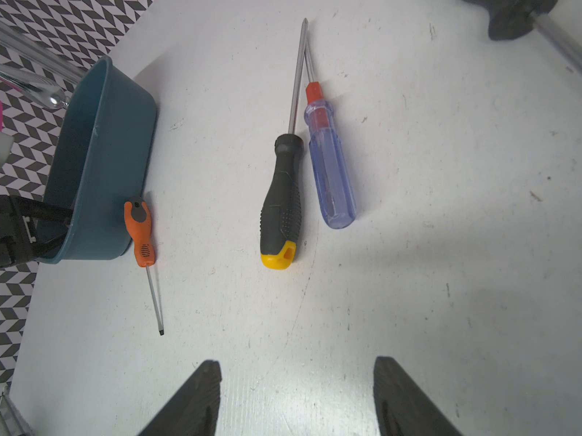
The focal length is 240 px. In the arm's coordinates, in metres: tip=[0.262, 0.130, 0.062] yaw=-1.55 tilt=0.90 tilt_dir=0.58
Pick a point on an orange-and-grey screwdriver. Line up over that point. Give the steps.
Orange-and-grey screwdriver: pixel (138, 218)
Spot straight below the gripper: (341, 346)
Error right in the picture ≈ -0.222 m
Error up in the picture ≈ 0.102 m
Picture right, in the arm's axes = (cos(yaw), sin(yaw)) = (cos(-1.55), sin(-1.55)) = (0.021, -1.000)
Picture up, in the arm's axes = (-sin(yaw), cos(yaw)) = (1.000, 0.021)
Move = error right · picture right + error up · picture up = -0.222 · (0.021, -1.000) + 0.102 · (1.000, 0.021) = (0.097, 0.224) m
Target = tip + move = (0.262, 0.130) + (0.097, 0.224) = (0.359, 0.354) m
Length of the move = √(0.097² + 0.224²) = 0.244 m
Lined up before the move (within 0.02 m)? 0.244 ≥ 0.02, so no
